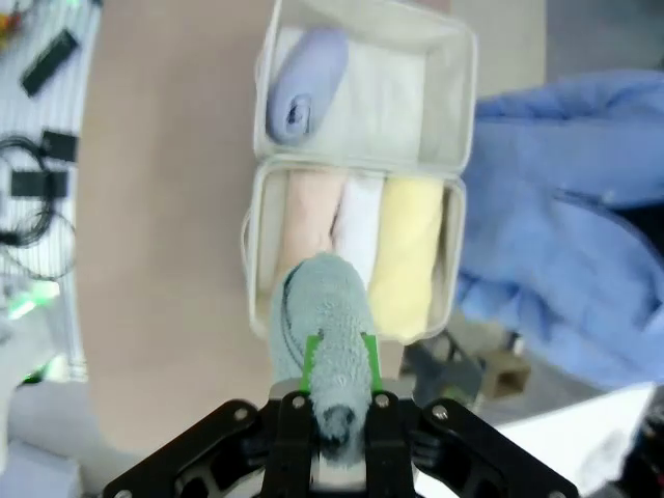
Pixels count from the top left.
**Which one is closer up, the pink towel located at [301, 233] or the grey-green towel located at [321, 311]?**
The grey-green towel.

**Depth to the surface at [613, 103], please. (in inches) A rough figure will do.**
17 in.

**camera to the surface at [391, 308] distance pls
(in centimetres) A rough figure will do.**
51 cm.

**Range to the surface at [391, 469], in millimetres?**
77 mm.

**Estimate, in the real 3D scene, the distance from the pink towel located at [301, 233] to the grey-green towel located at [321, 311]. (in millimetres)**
360 mm.

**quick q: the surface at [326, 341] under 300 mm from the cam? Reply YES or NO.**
YES.

